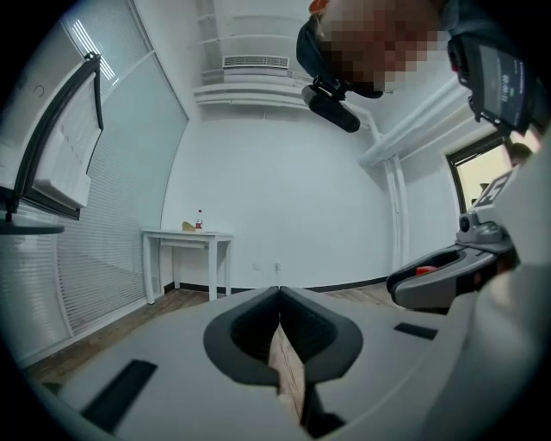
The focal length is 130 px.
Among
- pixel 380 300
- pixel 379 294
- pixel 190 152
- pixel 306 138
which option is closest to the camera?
pixel 380 300

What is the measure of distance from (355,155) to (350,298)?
7.243 feet

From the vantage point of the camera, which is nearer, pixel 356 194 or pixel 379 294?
pixel 379 294

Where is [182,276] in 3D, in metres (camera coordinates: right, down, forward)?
(-1.240, 0.720, 1.411)

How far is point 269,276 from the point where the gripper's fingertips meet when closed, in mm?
1574

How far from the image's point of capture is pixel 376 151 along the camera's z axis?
4.961 feet

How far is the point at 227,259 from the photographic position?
1471mm

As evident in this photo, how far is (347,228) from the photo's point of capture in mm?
1723

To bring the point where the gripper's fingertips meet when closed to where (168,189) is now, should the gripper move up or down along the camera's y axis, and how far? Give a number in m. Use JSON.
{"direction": "up", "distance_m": 0.448}

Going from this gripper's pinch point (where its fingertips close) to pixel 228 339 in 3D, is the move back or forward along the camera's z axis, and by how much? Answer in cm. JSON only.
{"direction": "back", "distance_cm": 5.7}

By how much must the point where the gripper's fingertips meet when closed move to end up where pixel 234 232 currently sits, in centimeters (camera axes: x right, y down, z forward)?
(-53.6, 8.1, 143.6)

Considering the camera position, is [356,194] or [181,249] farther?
[356,194]

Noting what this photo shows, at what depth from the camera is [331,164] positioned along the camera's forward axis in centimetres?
181.3

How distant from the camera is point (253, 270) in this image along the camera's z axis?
5.026ft

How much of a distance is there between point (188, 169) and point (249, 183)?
91.7 centimetres

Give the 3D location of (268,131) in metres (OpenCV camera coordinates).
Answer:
(-0.148, -1.403, 1.771)

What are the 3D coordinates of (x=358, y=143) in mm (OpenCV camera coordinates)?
(1482, -1446, 1953)

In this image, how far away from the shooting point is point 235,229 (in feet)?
5.089

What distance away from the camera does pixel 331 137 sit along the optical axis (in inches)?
74.24

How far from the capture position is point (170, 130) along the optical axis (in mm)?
1113

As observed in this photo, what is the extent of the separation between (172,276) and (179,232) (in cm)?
91.4

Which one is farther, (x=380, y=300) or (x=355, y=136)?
(x=355, y=136)

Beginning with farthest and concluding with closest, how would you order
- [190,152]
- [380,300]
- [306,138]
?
[306,138], [190,152], [380,300]

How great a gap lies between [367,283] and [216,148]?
3033 mm

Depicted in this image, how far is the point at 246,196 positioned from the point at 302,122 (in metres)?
1.602

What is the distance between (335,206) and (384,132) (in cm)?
163.9

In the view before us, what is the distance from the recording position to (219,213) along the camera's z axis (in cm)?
154.6
